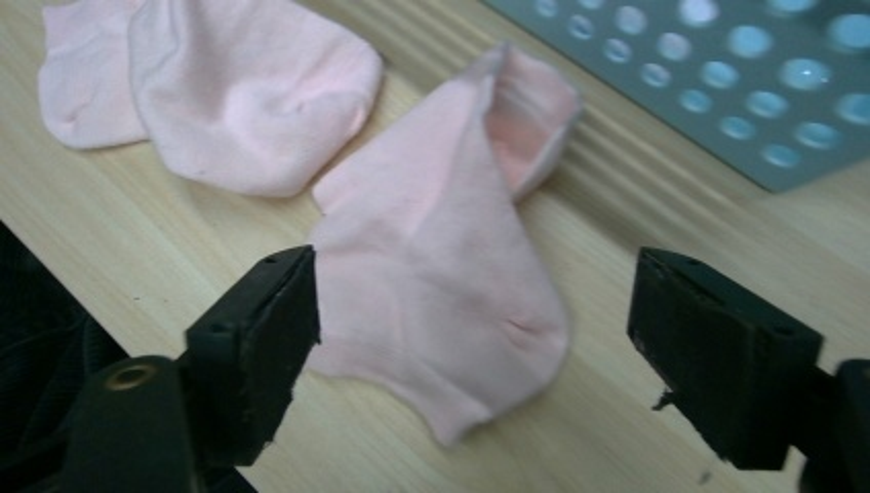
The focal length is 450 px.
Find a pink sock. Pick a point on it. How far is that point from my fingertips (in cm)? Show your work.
Where the fingertips would meet: pixel (469, 272), depth ≈ 11.2 cm
Pink sock: pixel (446, 321), depth ≈ 16.1 cm
Ahead = object depth - fingertip depth = 16.1 - 11.2 = 4.9 cm
Right of the fingertips ≈ -0.4 cm
Down from the fingertips ≈ 2.1 cm
Distance = √(ahead² + right² + down²) = √(4.9² + (-0.4)² + 2.1²) = 5.3 cm
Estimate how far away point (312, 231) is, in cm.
17.3
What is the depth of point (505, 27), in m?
0.180
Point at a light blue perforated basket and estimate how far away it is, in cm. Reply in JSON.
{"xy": [743, 68], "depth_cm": 12.0}
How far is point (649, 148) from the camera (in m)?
0.164
